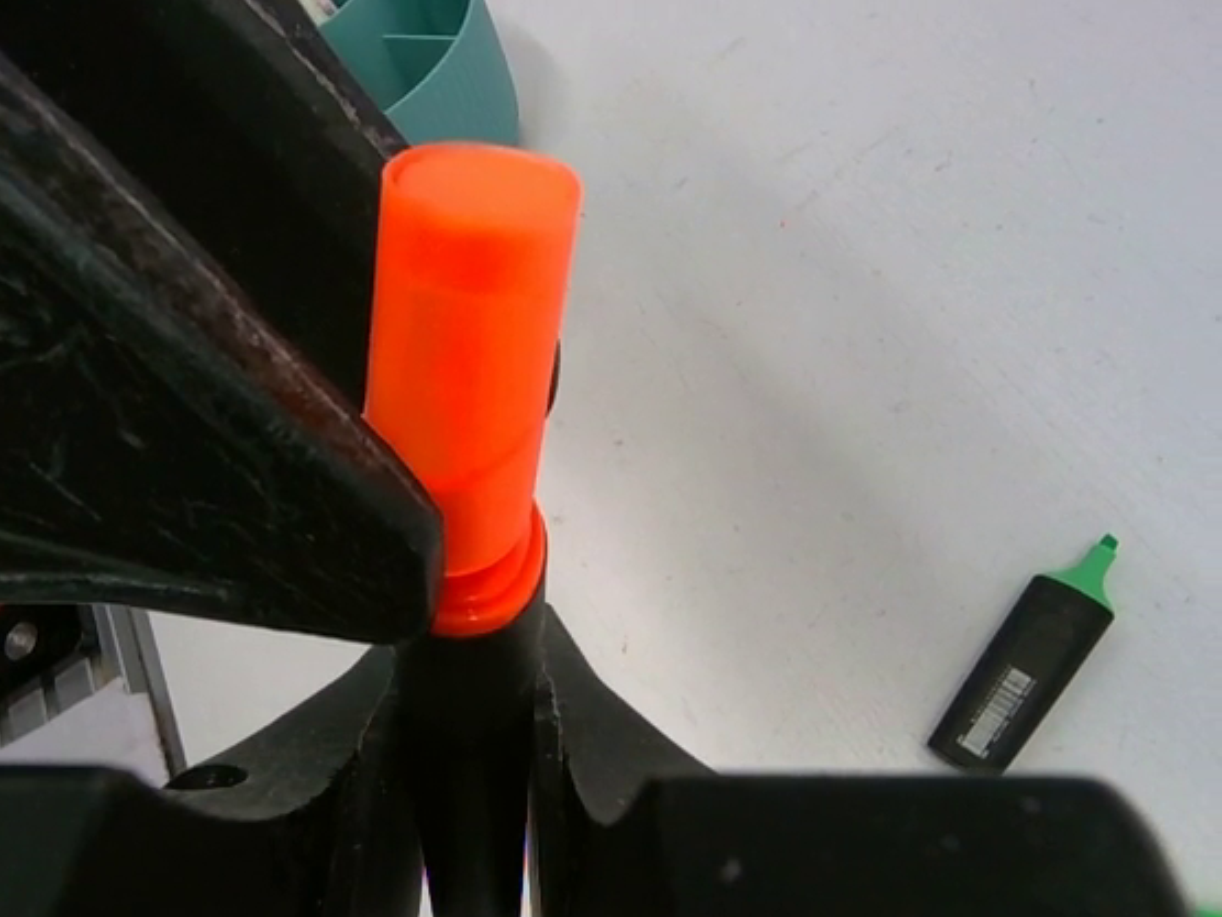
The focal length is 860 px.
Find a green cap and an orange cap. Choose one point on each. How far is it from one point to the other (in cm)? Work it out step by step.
Green cap: pixel (1086, 575), depth ≈ 30.0 cm
Orange cap: pixel (478, 229), depth ≈ 6.2 cm
Offset in the image plane ≈ 20.6 cm
Depth offset = 30.0 - 6.2 = 23.8 cm
Distance = √(offset in the image plane² + depth offset²) = √(20.6² + 23.8²) = 31.5 cm
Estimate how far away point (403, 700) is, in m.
0.096
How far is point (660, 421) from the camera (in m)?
0.388
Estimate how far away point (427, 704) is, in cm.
9.5
